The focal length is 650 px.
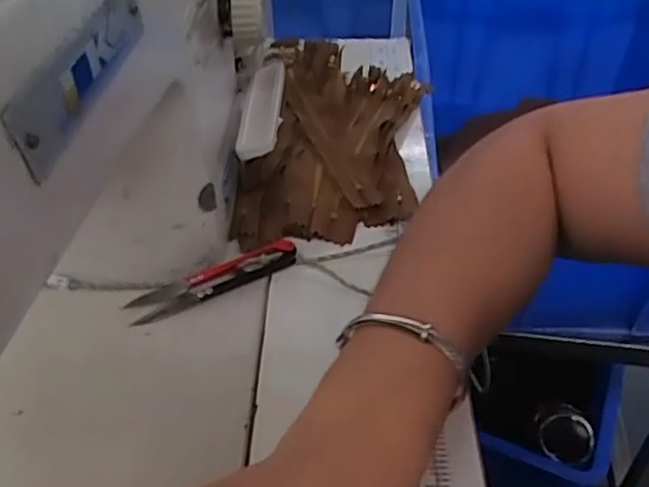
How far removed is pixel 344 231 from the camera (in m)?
0.430

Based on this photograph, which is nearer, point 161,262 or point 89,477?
point 89,477

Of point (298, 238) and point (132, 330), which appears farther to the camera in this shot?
point (298, 238)

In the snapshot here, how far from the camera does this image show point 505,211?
1.097 ft

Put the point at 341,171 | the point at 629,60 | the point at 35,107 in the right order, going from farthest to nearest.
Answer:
the point at 629,60 → the point at 341,171 → the point at 35,107

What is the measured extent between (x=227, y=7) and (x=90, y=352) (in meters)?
0.213

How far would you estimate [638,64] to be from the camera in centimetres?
90.3

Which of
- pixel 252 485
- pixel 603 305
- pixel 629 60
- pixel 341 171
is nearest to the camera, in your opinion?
pixel 252 485

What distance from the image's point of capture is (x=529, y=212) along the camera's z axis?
13.14 inches

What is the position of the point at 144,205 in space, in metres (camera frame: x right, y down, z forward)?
(-0.100, -0.021, 0.362)

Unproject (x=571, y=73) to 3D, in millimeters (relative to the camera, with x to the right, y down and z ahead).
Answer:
(373, -257, 984)

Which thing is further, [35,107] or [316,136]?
[316,136]

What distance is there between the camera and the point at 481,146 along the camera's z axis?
36.5 centimetres

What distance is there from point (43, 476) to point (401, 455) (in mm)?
175

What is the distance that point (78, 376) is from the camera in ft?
1.155

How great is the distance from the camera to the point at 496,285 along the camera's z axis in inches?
12.76

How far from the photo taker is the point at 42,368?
35.1 centimetres

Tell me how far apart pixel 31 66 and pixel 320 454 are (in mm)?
164

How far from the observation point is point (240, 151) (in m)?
0.396

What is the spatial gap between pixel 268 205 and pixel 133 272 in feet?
0.315

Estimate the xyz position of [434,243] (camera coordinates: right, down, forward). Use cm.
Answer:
(5.5, 0.0, 32.8)

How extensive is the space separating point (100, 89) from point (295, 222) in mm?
211

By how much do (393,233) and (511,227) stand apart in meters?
0.111
